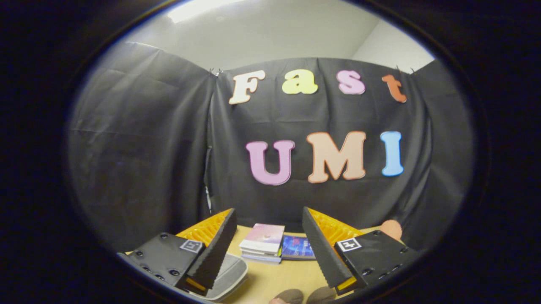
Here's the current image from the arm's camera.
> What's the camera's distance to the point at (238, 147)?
About 947 mm
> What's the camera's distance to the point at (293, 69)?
About 851 mm
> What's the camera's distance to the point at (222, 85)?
About 988 mm
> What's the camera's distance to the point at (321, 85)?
About 791 mm
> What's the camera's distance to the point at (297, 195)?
About 815 mm
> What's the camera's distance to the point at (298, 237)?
About 541 mm
